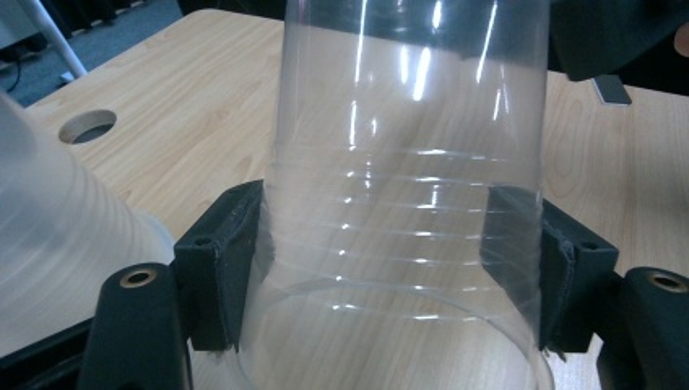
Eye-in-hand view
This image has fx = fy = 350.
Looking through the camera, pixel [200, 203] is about 255 mm away.
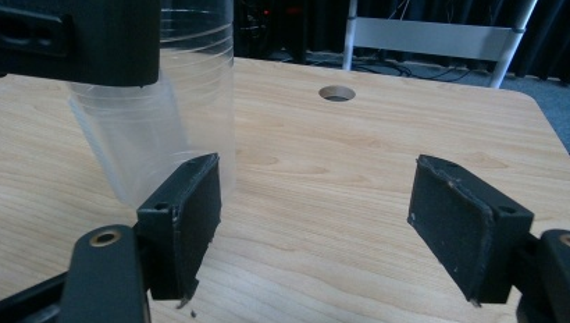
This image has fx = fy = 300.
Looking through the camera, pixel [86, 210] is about 253 mm away.
